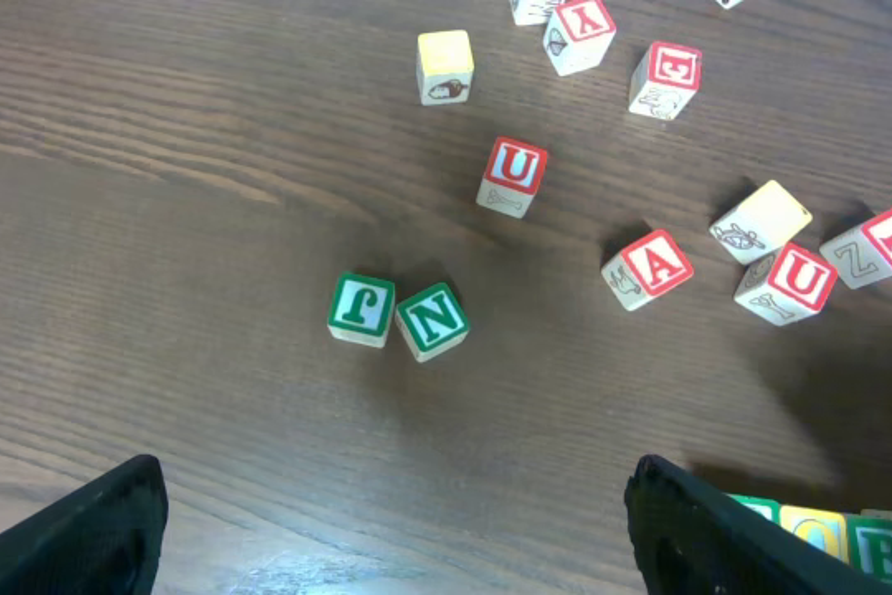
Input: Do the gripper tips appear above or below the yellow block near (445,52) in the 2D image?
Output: below
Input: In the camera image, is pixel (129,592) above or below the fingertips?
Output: below
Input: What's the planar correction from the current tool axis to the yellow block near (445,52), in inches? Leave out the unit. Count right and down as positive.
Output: 1.3, -2.5
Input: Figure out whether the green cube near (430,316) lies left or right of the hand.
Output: right
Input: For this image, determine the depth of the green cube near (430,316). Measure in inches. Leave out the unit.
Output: 10.8
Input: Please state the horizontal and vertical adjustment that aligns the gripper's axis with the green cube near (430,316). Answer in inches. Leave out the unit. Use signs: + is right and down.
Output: 0.8, 2.2
